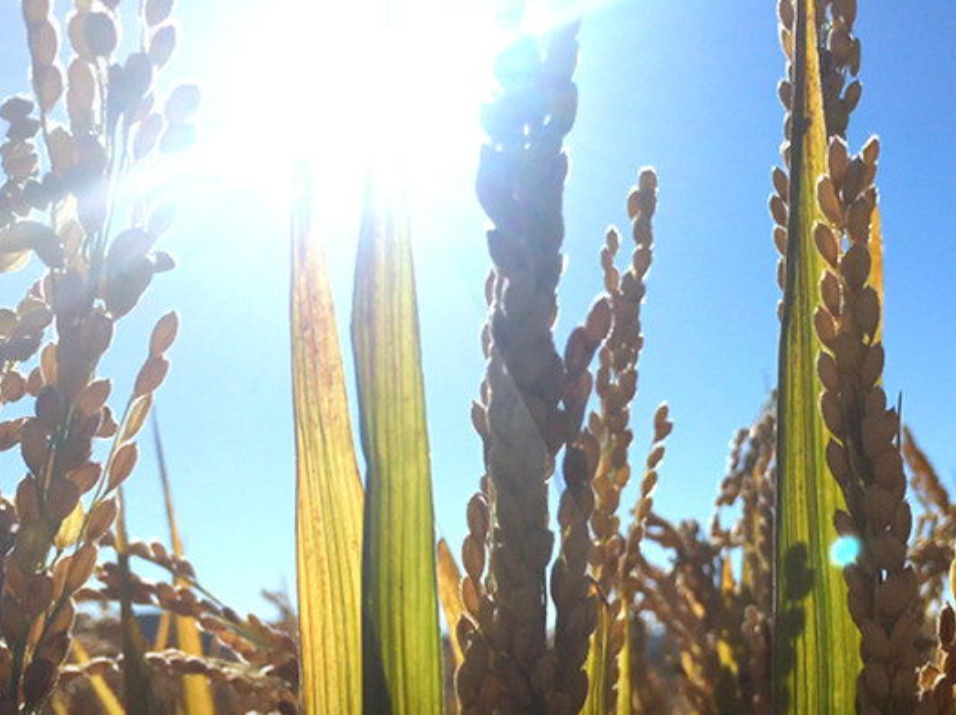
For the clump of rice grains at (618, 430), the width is 1.8 cm.
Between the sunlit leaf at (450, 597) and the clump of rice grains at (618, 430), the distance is 6.1 cm.
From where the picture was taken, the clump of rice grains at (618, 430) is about 27.4 cm away.
